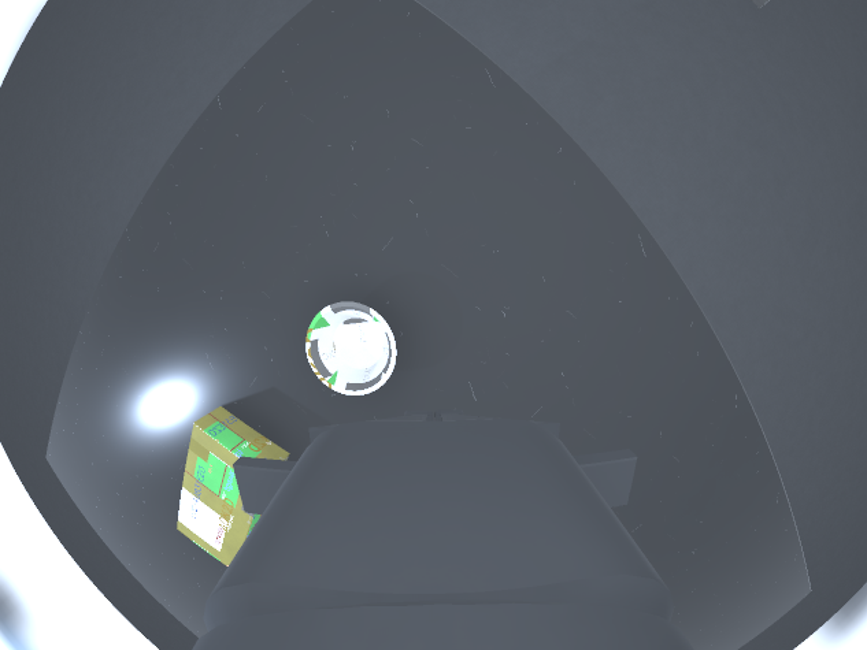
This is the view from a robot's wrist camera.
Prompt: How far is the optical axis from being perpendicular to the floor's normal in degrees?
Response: 78

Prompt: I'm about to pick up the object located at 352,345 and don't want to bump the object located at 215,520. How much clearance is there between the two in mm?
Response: 99

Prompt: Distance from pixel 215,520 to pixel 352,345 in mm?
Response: 242

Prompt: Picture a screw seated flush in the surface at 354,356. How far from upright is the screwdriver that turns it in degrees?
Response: 0

